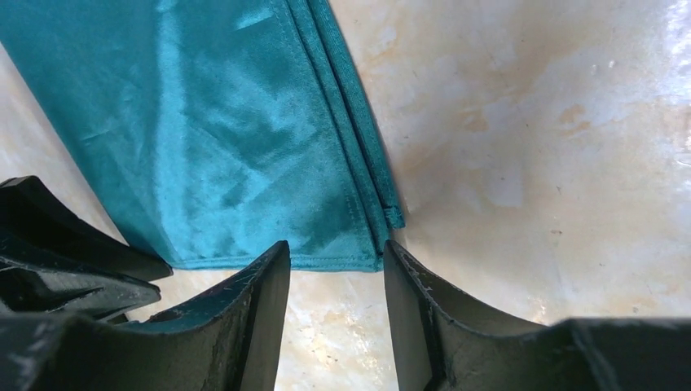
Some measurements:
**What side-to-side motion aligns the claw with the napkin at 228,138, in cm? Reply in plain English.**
The TCP must translate sideways to align with the napkin at 228,138, by 6 cm to the left.

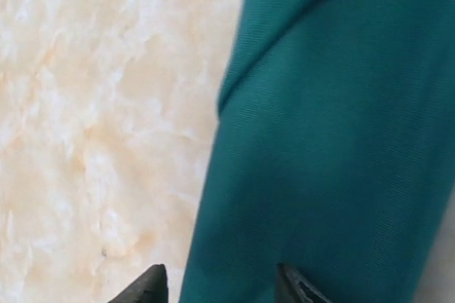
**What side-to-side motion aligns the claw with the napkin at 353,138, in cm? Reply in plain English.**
The TCP must translate sideways to align with the napkin at 353,138, by 4 cm to the right.

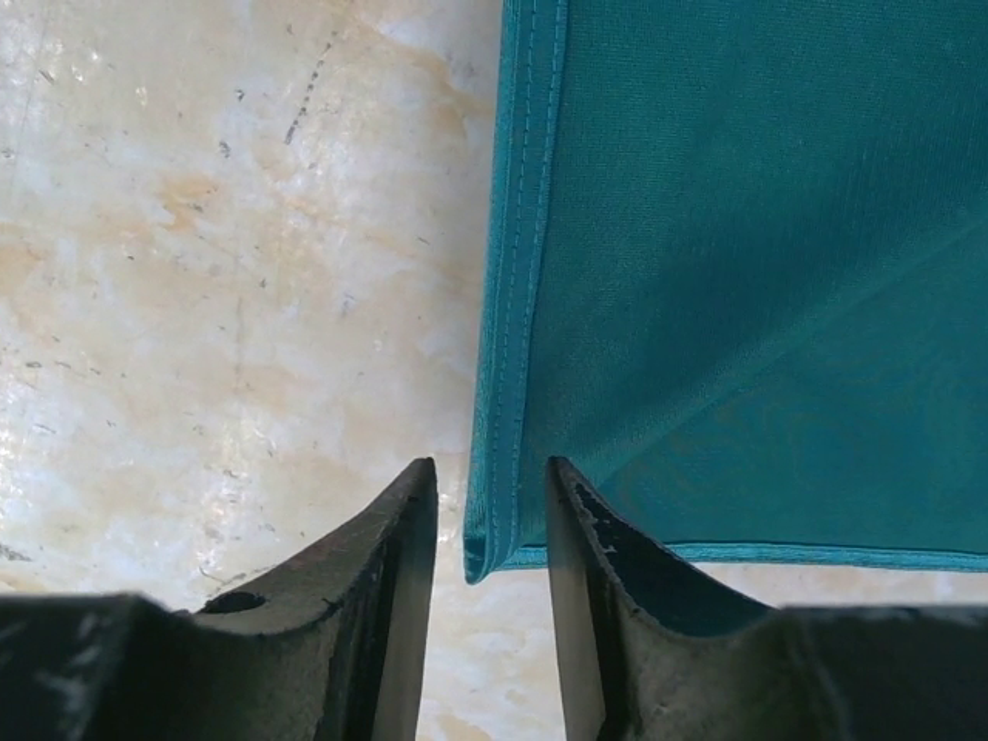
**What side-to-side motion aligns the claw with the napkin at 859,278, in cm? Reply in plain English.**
The TCP must translate sideways to align with the napkin at 859,278, by 9 cm to the right.

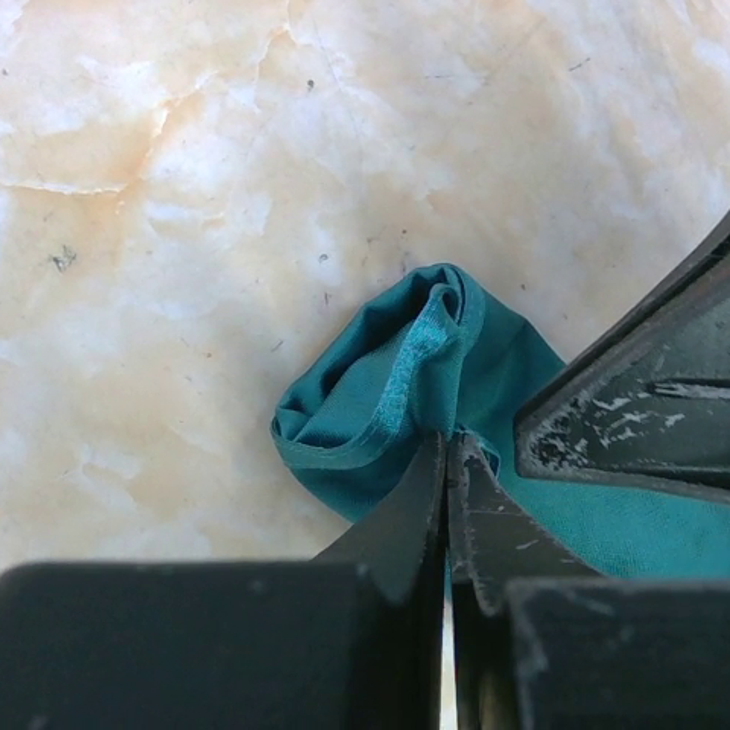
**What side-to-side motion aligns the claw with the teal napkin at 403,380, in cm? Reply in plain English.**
The TCP must translate sideways to align with the teal napkin at 403,380, by 1 cm to the left.

